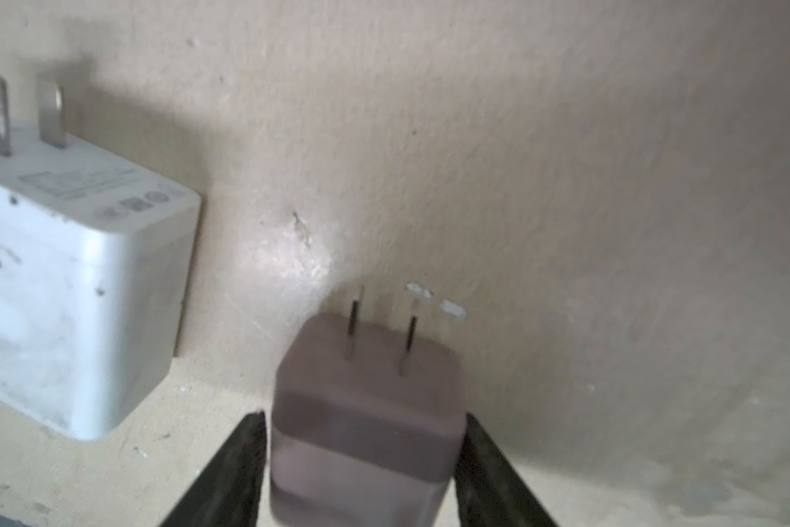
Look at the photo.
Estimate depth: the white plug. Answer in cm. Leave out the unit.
7.2
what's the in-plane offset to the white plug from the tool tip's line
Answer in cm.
6.1 left; 5.5 up
